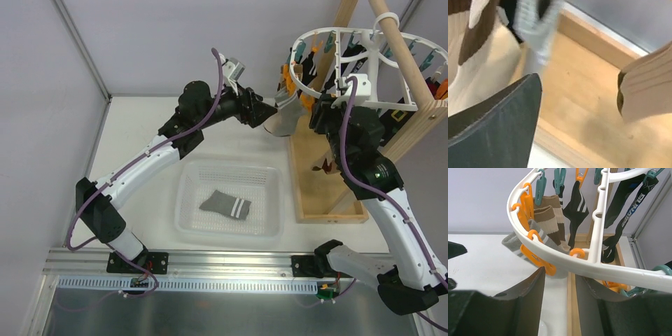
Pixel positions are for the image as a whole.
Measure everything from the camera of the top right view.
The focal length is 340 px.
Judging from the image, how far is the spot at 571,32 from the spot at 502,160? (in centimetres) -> 58.3
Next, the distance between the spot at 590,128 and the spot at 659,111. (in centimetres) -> 14.3
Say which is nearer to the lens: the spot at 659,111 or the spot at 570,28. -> spot at 659,111
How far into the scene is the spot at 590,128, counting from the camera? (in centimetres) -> 58.0
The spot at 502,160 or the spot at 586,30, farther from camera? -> spot at 586,30
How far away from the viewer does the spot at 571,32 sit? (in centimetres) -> 68.1
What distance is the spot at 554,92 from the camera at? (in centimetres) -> 60.6
